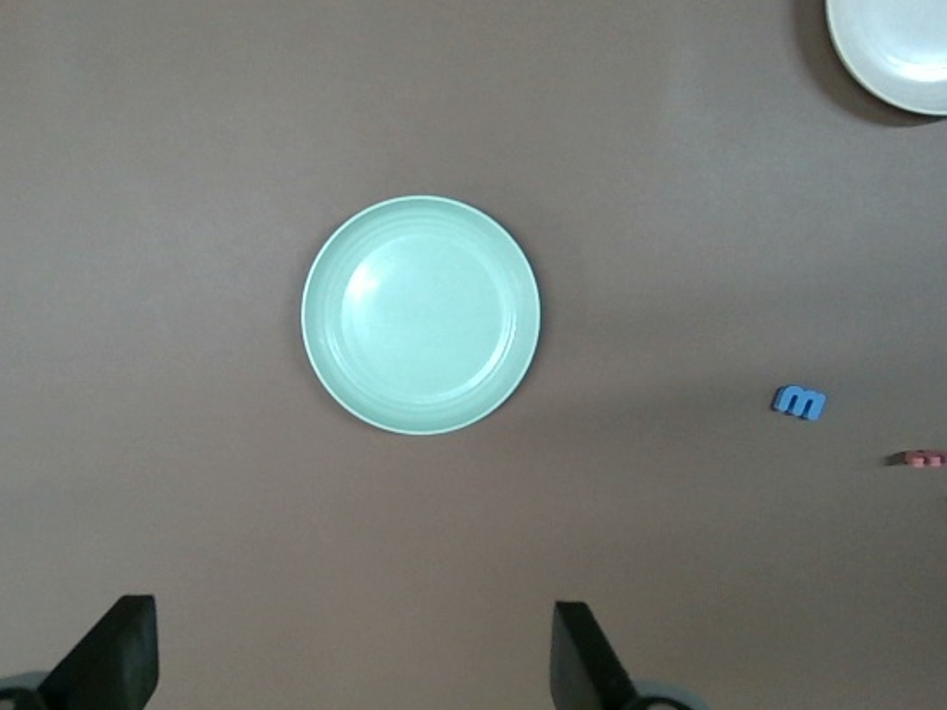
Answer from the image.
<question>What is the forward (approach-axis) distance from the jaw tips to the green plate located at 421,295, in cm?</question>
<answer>roughly 42.6 cm</answer>
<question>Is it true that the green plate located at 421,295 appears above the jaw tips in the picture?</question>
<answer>yes</answer>
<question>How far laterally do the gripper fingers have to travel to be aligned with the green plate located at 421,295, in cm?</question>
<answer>right by 2.9 cm</answer>
